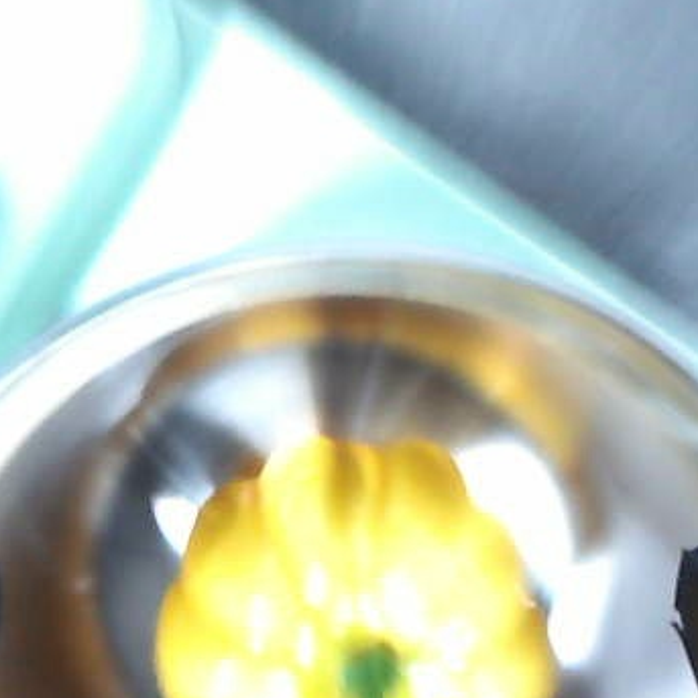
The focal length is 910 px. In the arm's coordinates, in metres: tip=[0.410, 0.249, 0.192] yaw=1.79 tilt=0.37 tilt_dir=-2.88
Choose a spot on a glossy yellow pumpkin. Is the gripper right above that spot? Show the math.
Glossy yellow pumpkin: pixel (359, 642)
Where the gripper would land: (343, 518)
Gap right in the picture ~ 0.003 m
Gap up in the picture ~ -0.021 m
Picture right, in the arm's axes = (cos(yaw), sin(yaw)) = (cos(1.79), sin(1.79)) = (-0.217, 0.976)
Picture up, in the arm's axes = (-sin(yaw), cos(yaw)) = (-0.976, -0.217)
Move = gap right * picture right + gap up * picture up = 0.003 * (-0.217, 0.976) + (-0.021) * (-0.976, -0.217) = (0.020, 0.007) m
Goal = tip + move = (0.410, 0.249) + (0.020, 0.007) = (0.430, 0.256) m
Length of the move = sqrt(0.020**2 + 0.007**2) = 0.021 m
Lined up (within 0.02 m)? 0.021 >= 0.02, so no
